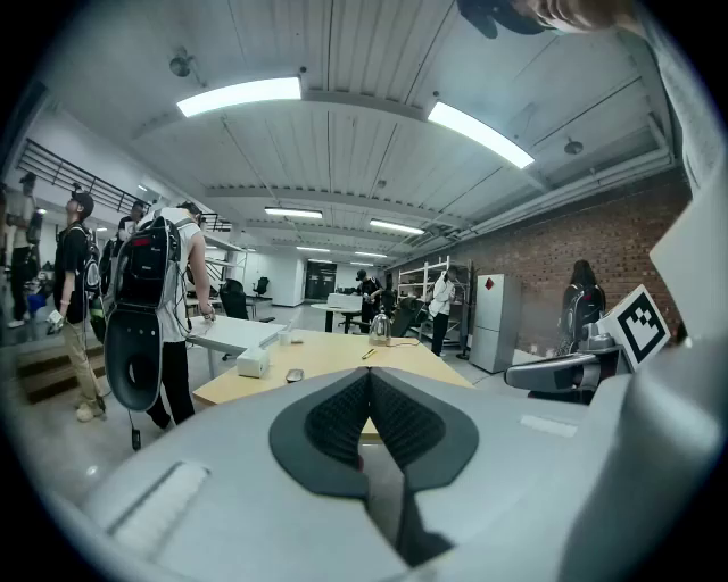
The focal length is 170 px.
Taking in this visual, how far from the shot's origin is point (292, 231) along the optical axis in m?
4.730

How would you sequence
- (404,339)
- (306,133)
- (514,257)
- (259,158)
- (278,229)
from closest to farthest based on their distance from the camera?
(404,339), (306,133), (259,158), (514,257), (278,229)

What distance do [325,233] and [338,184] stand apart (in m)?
2.100

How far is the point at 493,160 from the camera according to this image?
5.250 ft

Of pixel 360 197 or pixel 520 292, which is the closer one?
pixel 520 292

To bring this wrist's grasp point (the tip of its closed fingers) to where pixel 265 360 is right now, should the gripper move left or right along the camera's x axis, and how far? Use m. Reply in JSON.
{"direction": "left", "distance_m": 0.414}

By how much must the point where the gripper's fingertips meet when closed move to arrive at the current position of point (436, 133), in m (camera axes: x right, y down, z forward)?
(0.761, -1.707, 1.329)

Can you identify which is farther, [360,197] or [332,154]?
[360,197]

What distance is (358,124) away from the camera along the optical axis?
145.6 cm

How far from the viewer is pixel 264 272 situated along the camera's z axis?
503.5cm

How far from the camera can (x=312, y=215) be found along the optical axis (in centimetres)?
314.4

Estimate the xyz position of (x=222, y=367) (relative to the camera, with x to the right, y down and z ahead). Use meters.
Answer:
(-1.829, 1.068, 1.682)

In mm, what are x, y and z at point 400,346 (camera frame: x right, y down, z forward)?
(246, 437, 1154)

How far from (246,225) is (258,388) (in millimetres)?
5256

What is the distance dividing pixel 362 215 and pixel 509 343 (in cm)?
382.5

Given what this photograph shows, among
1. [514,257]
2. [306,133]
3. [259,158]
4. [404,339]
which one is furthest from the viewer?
[514,257]

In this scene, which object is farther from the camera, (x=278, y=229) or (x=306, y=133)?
(x=278, y=229)

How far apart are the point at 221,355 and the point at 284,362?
2.257 m

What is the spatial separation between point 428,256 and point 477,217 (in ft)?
6.704

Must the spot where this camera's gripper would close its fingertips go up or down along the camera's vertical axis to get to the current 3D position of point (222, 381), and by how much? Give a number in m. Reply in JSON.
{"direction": "down", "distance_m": 0.287}

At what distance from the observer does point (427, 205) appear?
3059 millimetres

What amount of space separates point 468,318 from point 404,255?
2.872m

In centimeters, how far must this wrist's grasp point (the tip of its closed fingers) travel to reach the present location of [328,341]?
108.2

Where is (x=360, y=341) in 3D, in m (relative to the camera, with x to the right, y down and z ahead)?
(-0.042, 0.408, 1.180)

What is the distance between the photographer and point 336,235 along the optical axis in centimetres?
496.3

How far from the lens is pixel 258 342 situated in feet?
2.848

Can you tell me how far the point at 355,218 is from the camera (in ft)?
13.322
